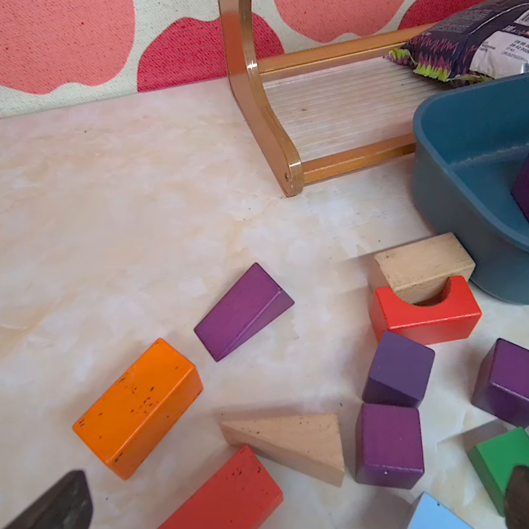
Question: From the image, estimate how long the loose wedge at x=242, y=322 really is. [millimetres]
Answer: About 59 millimetres.

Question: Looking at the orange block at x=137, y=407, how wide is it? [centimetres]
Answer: It's about 3.7 centimetres across.

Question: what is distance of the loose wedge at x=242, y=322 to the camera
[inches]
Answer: I'd say 10.2 inches.

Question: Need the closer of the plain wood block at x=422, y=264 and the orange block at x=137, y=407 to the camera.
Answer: Going with the orange block.

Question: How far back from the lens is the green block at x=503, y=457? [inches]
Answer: 8.1 inches, roughly.

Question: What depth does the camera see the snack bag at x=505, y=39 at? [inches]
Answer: About 14.3 inches from the camera.

